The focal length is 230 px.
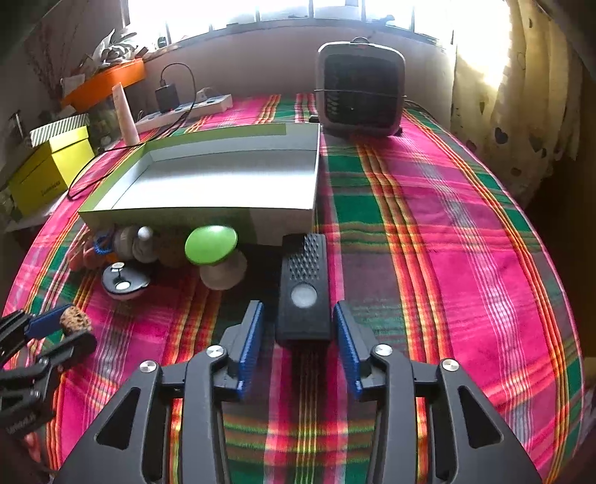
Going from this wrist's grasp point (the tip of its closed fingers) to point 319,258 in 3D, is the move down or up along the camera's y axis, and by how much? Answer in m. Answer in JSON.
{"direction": "up", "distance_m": 0.032}

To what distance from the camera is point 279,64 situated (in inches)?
18.17

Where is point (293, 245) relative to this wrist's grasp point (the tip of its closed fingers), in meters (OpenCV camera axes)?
(-0.002, -0.039, 0.007)

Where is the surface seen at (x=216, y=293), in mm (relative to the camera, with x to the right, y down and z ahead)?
(-51, 28, 140)

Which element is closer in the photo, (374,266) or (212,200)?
(374,266)

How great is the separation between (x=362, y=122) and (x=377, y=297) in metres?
0.236

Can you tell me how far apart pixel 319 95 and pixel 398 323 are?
0.282 m

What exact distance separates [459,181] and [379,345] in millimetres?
241

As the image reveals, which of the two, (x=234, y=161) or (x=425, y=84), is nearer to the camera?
(x=234, y=161)

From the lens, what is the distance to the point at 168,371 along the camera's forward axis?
0.068 metres

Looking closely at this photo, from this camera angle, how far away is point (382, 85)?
0.702 ft

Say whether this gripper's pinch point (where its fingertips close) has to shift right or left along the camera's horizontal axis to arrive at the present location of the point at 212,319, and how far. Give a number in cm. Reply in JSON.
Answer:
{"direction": "left", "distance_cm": 5.2}

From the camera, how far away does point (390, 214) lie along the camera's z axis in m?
0.178

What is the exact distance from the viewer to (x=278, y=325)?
4.13 inches

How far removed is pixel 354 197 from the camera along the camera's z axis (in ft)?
0.635

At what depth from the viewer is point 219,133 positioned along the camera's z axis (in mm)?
237

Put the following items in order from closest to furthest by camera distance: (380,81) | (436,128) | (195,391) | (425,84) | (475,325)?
(195,391), (475,325), (380,81), (436,128), (425,84)

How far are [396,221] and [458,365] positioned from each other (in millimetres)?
130

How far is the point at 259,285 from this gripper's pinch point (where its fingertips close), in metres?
0.031

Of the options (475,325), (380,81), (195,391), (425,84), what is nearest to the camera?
(195,391)

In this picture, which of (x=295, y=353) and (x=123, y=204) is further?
(x=123, y=204)

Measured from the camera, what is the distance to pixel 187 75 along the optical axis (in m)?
0.468

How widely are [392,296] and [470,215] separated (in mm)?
135

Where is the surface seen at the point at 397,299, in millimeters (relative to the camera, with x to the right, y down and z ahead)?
(63, 31, 130)

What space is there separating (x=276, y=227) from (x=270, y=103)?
1.326 feet

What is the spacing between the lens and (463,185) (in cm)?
20.9

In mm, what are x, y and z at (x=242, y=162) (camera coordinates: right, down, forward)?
(-60, -98, 238)
